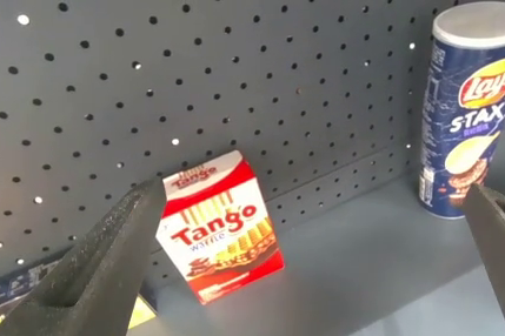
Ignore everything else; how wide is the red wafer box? About 10.0 cm
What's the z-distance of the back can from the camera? About 34.7 cm
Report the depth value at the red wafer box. About 35.6 cm
